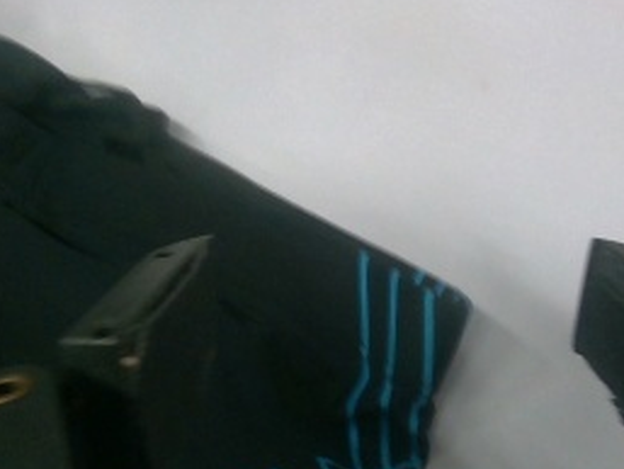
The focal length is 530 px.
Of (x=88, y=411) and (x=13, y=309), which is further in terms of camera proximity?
(x=13, y=309)

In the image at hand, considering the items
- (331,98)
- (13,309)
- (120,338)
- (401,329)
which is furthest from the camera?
(331,98)

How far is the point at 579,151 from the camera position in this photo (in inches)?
7.30

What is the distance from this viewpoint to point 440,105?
20.9 centimetres

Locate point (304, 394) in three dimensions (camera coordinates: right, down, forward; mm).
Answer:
(-2, 41, 135)

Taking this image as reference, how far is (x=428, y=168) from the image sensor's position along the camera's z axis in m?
0.192

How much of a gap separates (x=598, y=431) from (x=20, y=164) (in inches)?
8.59

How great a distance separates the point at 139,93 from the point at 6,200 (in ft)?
0.243

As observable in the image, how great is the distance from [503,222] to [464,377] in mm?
56

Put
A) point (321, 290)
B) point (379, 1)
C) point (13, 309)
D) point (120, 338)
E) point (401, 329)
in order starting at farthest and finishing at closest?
point (379, 1) → point (13, 309) → point (321, 290) → point (401, 329) → point (120, 338)

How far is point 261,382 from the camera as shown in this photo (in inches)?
5.47

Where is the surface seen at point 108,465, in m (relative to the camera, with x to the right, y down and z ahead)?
(-0.026, 0.029, 0.068)

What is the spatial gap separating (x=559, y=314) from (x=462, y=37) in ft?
0.443

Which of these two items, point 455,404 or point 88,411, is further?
point 455,404

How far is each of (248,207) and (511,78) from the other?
4.72 inches

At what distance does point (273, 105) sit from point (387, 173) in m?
0.062

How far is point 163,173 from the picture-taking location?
19.7cm

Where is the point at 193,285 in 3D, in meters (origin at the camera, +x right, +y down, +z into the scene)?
(-0.019, 0.008, 0.084)

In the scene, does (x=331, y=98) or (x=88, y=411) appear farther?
(x=331, y=98)

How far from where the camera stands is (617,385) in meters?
0.083

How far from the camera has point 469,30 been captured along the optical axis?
0.232 metres

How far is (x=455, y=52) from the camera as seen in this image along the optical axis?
226 mm

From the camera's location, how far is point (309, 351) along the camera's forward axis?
0.143 m
